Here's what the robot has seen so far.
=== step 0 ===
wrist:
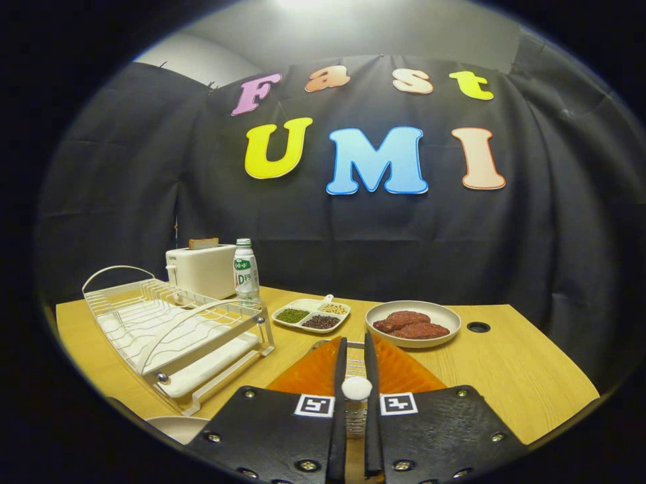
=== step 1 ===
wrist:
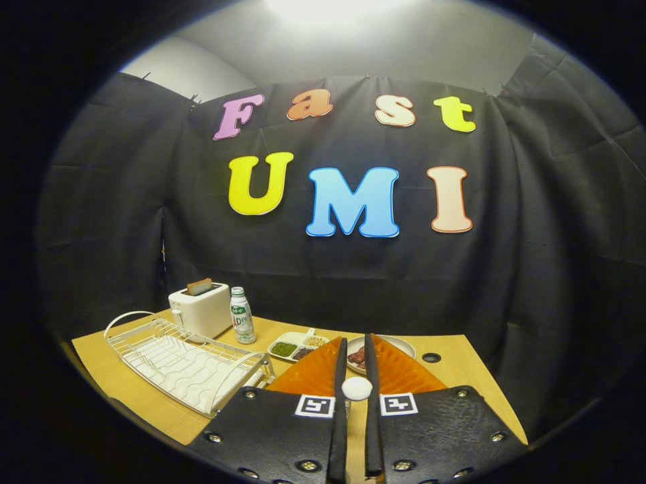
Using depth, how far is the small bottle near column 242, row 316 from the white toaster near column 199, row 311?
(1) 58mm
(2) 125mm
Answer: (2)
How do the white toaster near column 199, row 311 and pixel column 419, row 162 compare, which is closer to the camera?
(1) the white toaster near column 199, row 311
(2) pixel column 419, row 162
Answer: (1)
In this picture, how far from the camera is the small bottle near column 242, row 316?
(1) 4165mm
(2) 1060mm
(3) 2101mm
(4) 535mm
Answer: (4)
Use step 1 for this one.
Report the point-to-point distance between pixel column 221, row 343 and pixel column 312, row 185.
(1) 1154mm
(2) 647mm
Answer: (2)
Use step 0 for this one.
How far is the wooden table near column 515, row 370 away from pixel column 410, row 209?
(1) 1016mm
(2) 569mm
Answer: (2)
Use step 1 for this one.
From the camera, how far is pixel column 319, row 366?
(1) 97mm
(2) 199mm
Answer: (1)
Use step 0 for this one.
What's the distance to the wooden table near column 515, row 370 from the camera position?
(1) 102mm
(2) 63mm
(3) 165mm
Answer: (3)
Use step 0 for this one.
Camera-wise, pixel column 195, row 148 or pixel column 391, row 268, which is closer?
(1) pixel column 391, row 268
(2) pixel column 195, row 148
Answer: (1)
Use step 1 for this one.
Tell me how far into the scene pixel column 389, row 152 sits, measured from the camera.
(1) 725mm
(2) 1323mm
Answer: (1)
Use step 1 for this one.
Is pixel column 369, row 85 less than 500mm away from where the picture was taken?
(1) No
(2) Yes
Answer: (1)
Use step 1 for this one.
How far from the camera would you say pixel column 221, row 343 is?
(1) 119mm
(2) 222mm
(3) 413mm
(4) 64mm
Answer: (3)
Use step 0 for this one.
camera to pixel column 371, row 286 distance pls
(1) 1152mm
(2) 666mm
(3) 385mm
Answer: (2)
